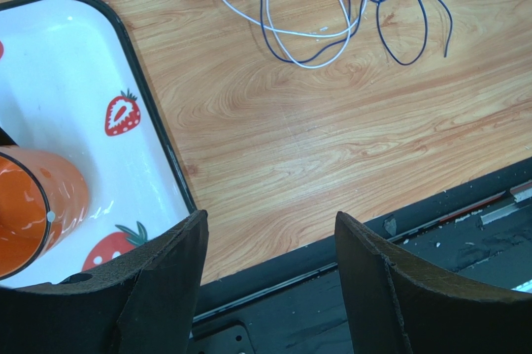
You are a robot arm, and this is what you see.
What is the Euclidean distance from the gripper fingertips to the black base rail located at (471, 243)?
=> 0.347 metres
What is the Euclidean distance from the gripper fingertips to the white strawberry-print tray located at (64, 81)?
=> 0.247 metres
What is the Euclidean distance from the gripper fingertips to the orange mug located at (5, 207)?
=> 0.258 metres
